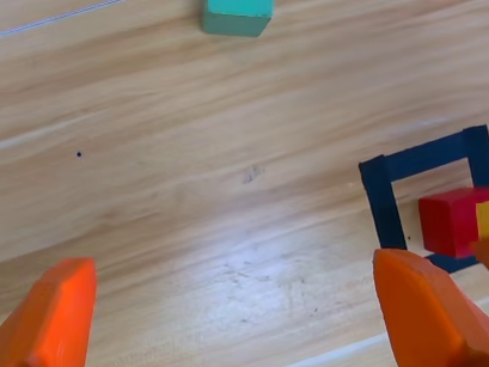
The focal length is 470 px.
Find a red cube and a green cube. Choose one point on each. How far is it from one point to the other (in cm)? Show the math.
Red cube: pixel (448, 214), depth ≈ 31.4 cm
Green cube: pixel (238, 2), depth ≈ 28.2 cm
Difference in the image plane ≈ 19.1 cm
Depth difference = 31.4 - 28.2 = 3.2 cm
Distance = √(difference in the image plane² + depth difference²) = √(19.1² + 3.2²) = 19.4 cm
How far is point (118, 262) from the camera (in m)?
0.34
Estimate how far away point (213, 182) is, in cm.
33.4
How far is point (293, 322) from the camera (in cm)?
35.3
